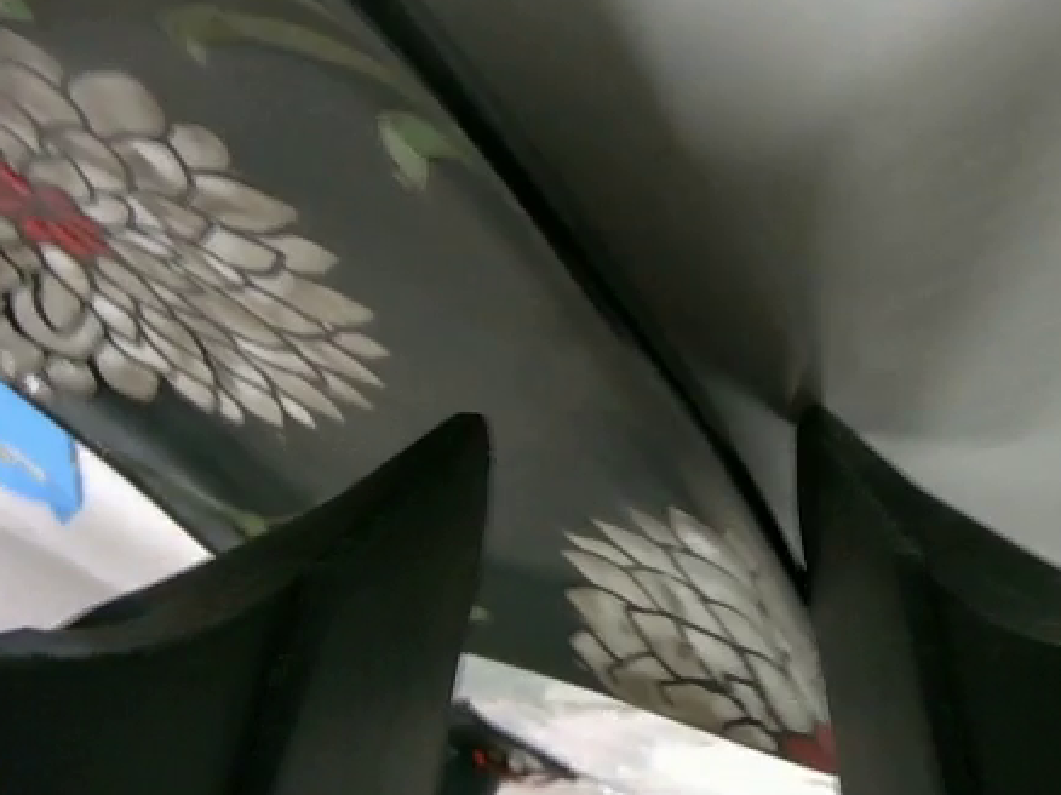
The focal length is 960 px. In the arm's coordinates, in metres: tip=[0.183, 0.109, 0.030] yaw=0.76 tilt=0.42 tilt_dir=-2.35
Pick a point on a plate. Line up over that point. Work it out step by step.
Plate: pixel (112, 197)
Where the gripper would land: (642, 424)
Gap right in the picture ≈ -0.086 m
Gap up in the picture ≈ 0.024 m
Picture right, in the arm's axes = (cos(yaw), sin(yaw)) = (cos(0.76), sin(0.76)) = (0.725, 0.689)
Picture up, in the arm's axes = (-sin(yaw), cos(yaw)) = (-0.689, 0.725)
Move = gap right × picture right + gap up × picture up = -0.086 × (0.725, 0.689) + 0.024 × (-0.689, 0.725) = (-0.079, -0.042) m
Target = tip + move = (0.183, 0.109) + (-0.079, -0.042) = (0.104, 0.067) m
Distance to move = √((-0.079)² + (-0.042)²) = 0.089 m
Lined up to begin with (within 0.02 m)? 0.089 ≥ 0.02, so no
